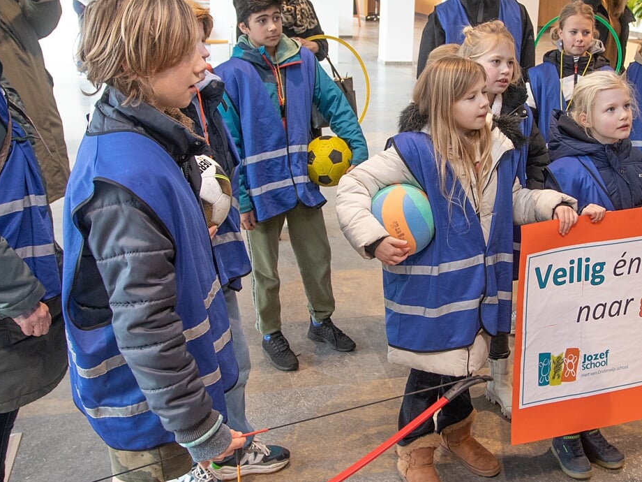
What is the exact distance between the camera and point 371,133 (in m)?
7.88

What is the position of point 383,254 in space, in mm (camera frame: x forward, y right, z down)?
(2123, 178, 38)

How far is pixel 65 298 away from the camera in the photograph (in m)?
1.59

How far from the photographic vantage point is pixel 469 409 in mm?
2606

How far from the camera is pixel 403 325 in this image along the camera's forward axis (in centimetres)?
231

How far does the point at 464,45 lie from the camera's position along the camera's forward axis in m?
2.60

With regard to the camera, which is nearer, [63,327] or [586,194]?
[63,327]

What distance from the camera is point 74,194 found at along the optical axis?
4.80ft

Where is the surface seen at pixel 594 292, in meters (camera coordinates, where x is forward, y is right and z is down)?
(2.28, 0.84, 0.16)

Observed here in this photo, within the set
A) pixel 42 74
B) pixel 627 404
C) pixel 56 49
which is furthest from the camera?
pixel 56 49

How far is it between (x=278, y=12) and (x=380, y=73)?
32.5 ft

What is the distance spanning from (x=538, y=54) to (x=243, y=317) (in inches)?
528

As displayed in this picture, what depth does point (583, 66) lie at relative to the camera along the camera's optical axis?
11.2ft

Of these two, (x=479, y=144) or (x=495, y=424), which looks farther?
(x=495, y=424)

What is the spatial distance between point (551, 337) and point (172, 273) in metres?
1.29

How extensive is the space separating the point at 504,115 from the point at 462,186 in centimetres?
38

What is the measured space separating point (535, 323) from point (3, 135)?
153cm

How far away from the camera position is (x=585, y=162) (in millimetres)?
2517

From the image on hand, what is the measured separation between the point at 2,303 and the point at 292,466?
4.28 ft

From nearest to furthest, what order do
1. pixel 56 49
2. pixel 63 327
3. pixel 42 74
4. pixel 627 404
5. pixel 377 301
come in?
1. pixel 63 327
2. pixel 627 404
3. pixel 42 74
4. pixel 377 301
5. pixel 56 49

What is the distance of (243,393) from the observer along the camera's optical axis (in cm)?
244

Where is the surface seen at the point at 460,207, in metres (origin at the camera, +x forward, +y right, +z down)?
(2.22, 0.42, -0.10)

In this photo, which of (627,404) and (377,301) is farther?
(377,301)
